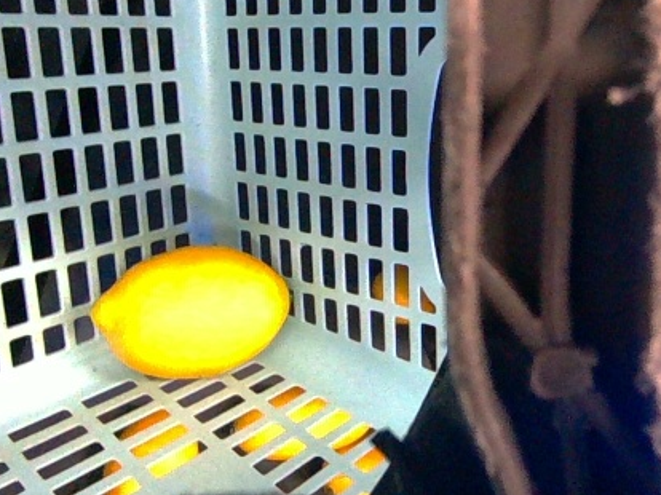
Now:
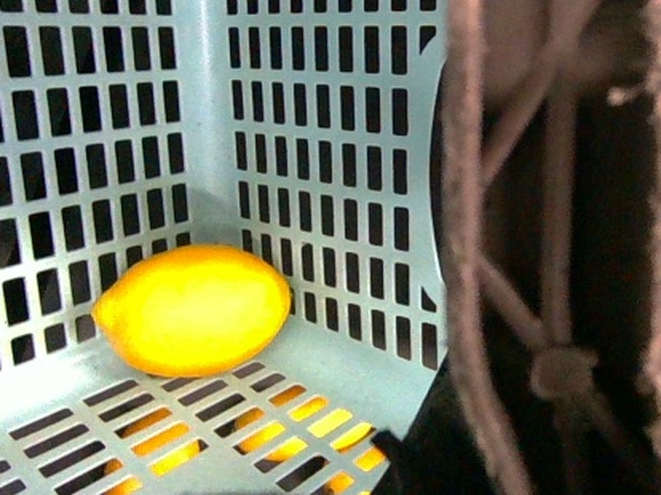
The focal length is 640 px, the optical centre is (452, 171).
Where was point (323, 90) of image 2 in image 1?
[322, 91]
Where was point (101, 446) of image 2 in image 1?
[100, 447]
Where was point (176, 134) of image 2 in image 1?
[175, 136]
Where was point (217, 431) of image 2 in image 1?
[216, 433]
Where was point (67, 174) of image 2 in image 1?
[66, 176]
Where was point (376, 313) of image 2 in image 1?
[375, 314]
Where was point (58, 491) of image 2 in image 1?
[56, 492]
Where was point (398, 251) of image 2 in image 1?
[397, 252]
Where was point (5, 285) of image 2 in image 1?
[4, 286]
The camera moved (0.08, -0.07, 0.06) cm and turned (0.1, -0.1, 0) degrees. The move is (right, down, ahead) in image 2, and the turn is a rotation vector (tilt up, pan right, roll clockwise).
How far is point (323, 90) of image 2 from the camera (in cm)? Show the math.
In image 1: (322, 91)
Lens distortion: small
Corrected for the turn = (322, 91) rotated by (-0.1, 0.1, 0) degrees = (323, 92)
Shift in y = 92 - 90 = 2 px, too small to triangulate
Depth ~ 29.8 cm
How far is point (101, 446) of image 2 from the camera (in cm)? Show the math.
In image 1: (100, 447)
Lens distortion: small
Corrected for the turn = (100, 447) rotated by (-0.1, 0.1, 0) degrees = (101, 448)
Shift in y = 448 - 446 = 2 px, too small to triangulate
Depth ~ 27.3 cm
